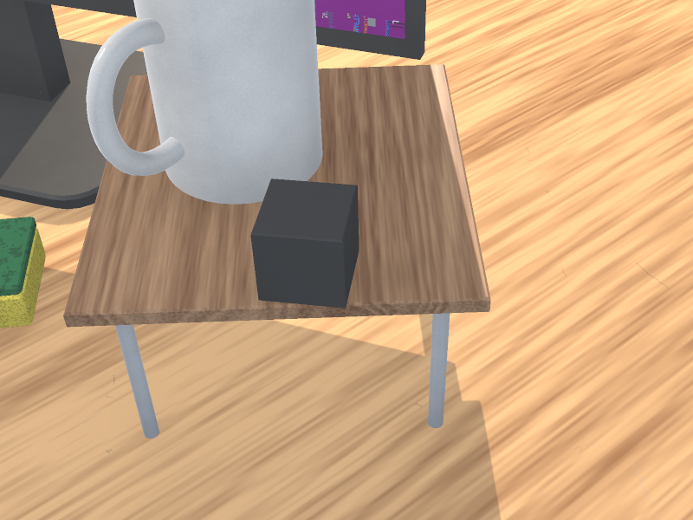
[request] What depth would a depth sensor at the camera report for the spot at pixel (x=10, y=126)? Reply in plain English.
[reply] Roughly 0.620 m.
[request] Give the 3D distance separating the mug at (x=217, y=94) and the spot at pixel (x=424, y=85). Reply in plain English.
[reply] They're about 0.140 m apart.
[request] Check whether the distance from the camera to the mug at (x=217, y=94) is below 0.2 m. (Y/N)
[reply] N.
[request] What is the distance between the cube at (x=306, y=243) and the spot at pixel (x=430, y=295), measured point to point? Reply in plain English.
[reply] They're about 0.056 m apart.
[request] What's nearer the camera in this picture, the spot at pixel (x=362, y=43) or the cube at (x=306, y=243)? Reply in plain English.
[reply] The cube at (x=306, y=243) is nearer.
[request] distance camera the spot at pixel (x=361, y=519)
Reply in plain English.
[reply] Somewhere near 0.405 m.
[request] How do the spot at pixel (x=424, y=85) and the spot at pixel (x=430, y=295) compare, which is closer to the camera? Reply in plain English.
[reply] The spot at pixel (x=430, y=295) is nearer the lens.
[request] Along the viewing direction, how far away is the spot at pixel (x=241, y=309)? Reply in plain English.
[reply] Looks like 0.367 m.
